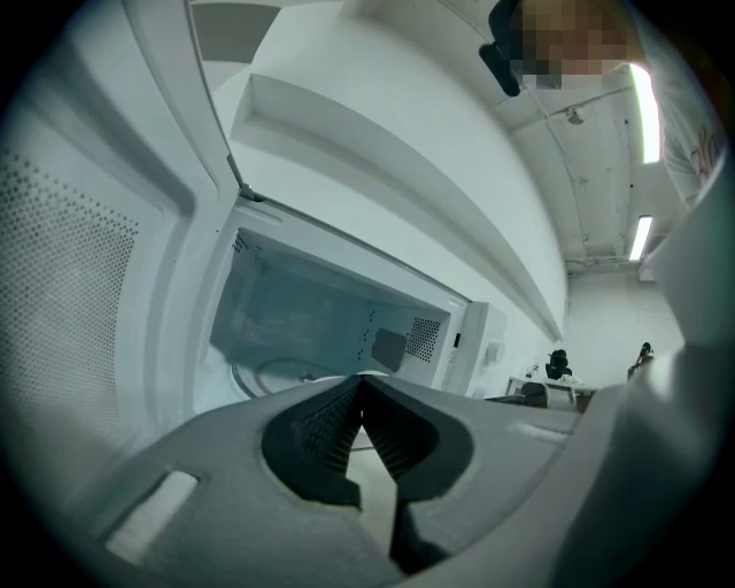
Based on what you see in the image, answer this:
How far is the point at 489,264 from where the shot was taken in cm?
91.6

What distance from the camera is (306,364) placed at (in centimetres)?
34.1

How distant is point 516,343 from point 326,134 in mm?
1887

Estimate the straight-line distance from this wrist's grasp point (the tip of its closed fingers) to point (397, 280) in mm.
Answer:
111

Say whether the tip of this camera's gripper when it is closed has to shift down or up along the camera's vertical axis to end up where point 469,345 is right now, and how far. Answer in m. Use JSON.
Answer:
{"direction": "down", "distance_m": 0.030}

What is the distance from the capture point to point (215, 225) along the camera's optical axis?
0.099m

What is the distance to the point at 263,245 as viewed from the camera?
153 mm

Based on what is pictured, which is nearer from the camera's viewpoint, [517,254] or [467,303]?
[467,303]

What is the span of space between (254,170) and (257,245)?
0.452m

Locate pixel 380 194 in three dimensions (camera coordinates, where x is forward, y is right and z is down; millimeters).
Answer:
(583, 60, -355)

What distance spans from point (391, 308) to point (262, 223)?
306 millimetres

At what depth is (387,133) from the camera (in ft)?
1.381

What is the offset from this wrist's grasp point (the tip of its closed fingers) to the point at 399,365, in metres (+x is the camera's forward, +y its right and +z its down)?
(0.189, 0.055, 0.083)

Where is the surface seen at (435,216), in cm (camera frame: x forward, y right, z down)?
(70.5, 31.9, -33.6)

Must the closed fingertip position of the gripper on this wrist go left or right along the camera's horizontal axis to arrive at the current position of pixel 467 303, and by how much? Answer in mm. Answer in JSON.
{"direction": "right", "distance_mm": 162}

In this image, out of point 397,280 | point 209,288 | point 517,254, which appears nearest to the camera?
point 209,288

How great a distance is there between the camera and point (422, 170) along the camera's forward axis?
1.737 feet

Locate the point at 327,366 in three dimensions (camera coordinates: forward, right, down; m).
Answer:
(0.414, -0.093, 0.192)

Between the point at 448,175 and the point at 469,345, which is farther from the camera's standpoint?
the point at 448,175

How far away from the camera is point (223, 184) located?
0.280 ft

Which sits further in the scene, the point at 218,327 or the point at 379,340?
the point at 379,340

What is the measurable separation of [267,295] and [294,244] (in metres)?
0.281

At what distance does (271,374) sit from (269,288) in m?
0.204

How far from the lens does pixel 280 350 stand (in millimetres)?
369

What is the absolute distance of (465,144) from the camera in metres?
0.599

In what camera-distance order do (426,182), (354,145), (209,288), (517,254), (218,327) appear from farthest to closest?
(517,254)
(426,182)
(354,145)
(218,327)
(209,288)

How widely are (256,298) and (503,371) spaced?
165.0 centimetres
